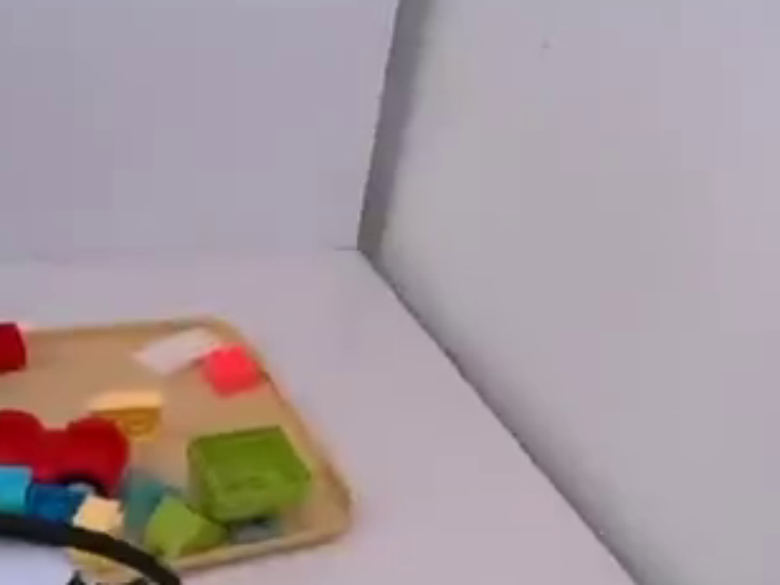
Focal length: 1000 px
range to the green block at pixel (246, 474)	25 in.
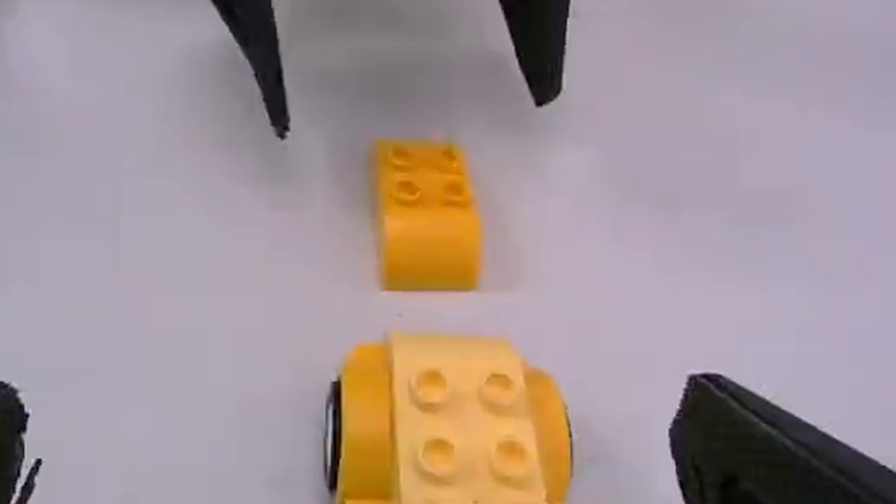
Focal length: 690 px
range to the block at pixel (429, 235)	9 in.
